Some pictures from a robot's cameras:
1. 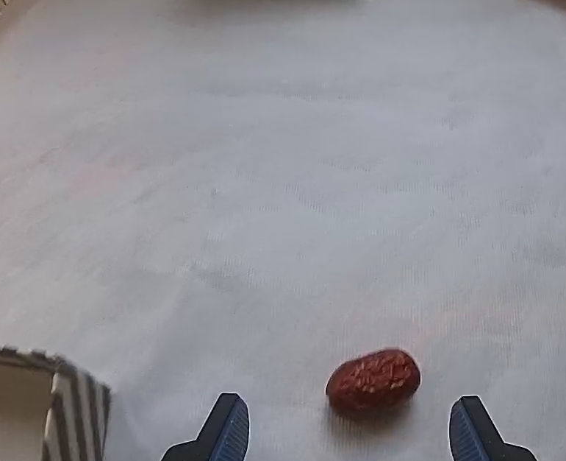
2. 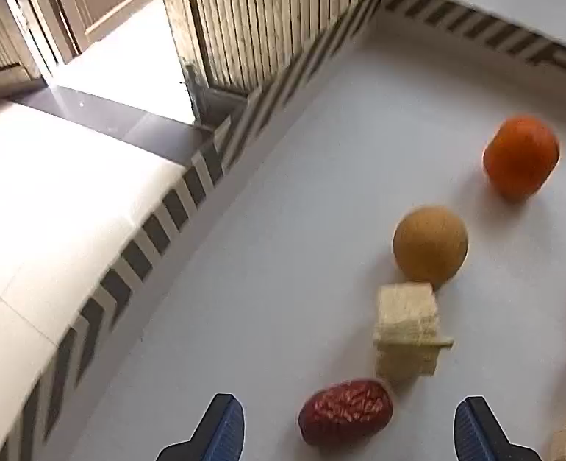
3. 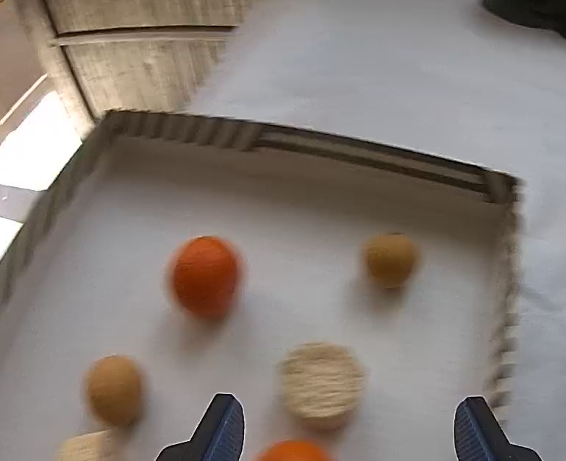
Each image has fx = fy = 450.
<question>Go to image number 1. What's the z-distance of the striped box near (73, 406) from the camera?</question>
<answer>4.6 inches</answer>
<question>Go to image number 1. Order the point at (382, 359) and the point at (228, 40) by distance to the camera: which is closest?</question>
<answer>The point at (382, 359)</answer>
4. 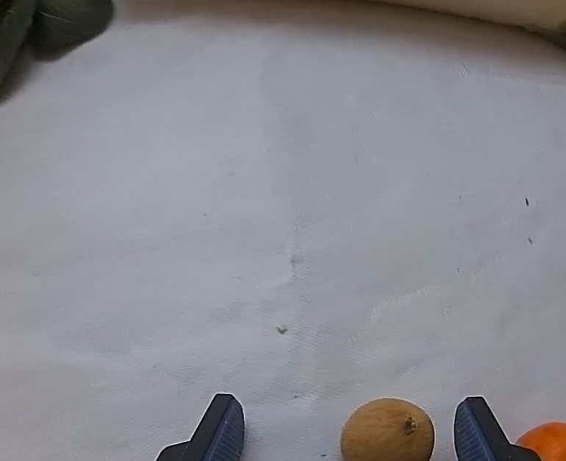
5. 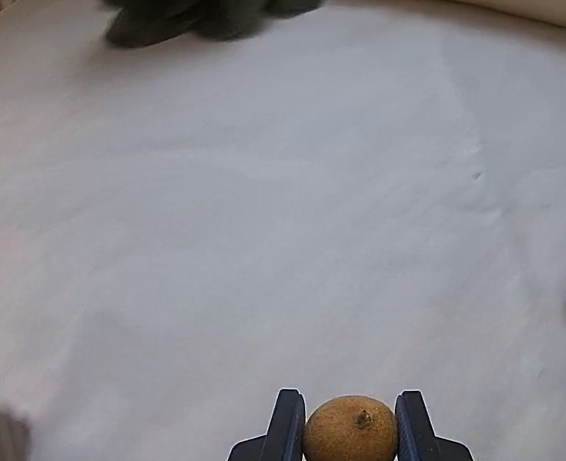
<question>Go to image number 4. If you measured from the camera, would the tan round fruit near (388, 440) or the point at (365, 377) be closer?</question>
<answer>The tan round fruit near (388, 440)</answer>
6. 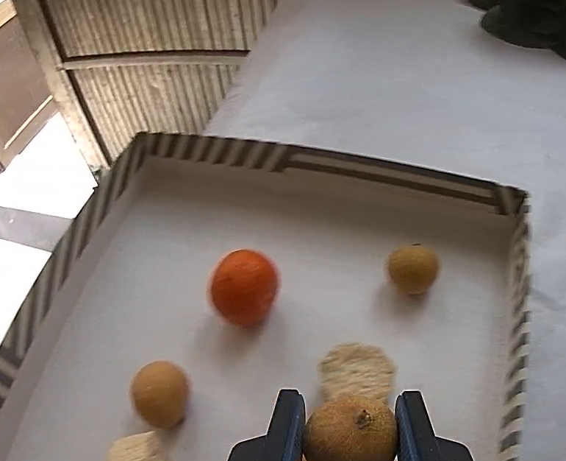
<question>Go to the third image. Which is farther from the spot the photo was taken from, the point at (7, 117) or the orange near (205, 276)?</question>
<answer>The point at (7, 117)</answer>
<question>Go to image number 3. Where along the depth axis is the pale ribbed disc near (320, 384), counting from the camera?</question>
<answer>6.1 inches</answer>
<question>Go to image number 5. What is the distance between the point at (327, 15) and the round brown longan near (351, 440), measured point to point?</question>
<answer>11.2 inches</answer>
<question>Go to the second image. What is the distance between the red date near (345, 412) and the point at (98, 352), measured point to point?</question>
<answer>3.2 inches</answer>
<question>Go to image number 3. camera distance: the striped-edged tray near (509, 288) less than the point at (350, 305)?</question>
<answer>Yes</answer>
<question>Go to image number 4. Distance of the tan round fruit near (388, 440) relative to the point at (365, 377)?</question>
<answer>1.1 inches</answer>
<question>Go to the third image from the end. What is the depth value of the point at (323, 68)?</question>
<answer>7.8 inches</answer>
